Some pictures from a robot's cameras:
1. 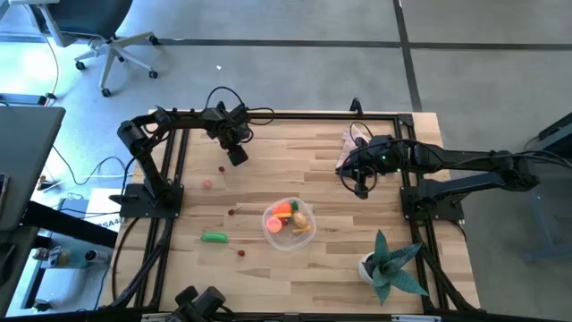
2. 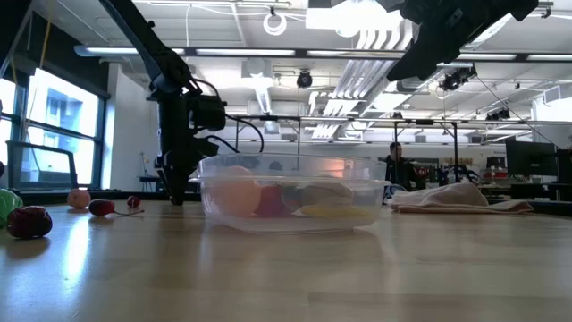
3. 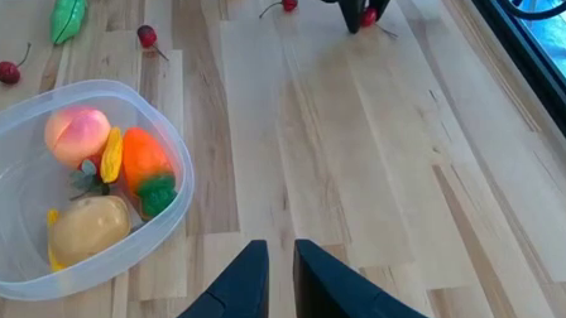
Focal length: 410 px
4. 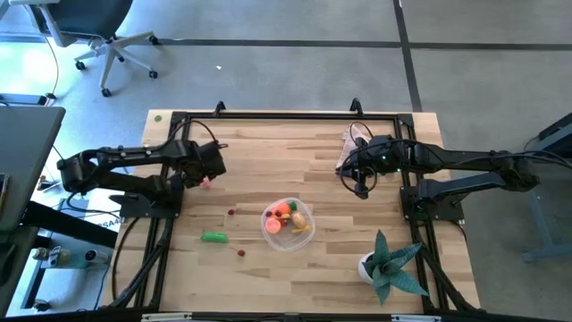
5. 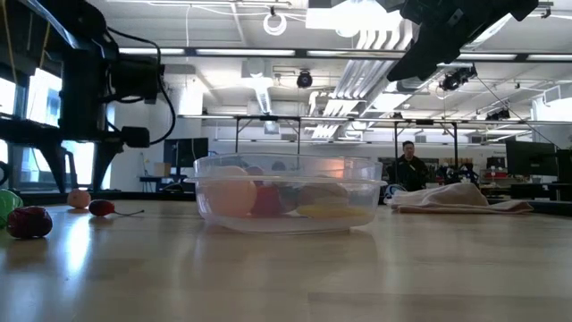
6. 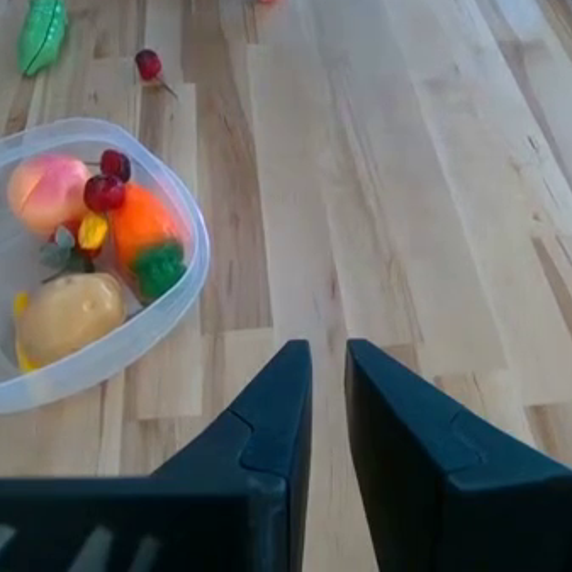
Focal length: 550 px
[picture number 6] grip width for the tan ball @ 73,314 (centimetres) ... 4.0
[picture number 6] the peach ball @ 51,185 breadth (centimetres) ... 4.4
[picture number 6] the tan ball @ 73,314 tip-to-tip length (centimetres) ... 5.8
